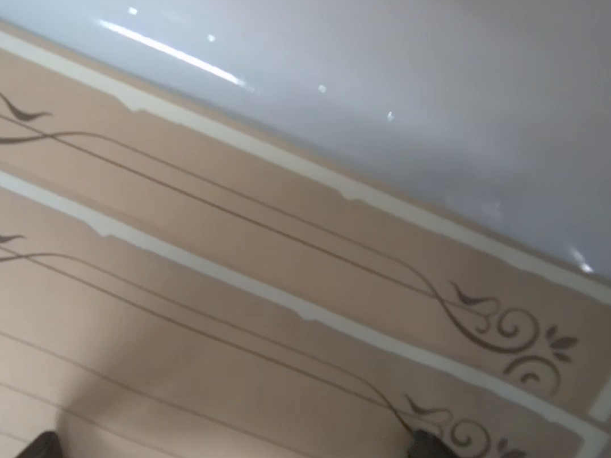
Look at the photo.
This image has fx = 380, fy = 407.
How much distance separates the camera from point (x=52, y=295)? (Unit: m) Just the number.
0.078
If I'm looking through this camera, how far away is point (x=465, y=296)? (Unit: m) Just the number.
0.093
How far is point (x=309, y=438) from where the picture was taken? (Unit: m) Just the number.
0.093
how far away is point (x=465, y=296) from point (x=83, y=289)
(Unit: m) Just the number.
0.085
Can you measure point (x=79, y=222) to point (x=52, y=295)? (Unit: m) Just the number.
0.017
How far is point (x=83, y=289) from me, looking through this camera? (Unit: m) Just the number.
0.079
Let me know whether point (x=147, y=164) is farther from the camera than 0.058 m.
Yes
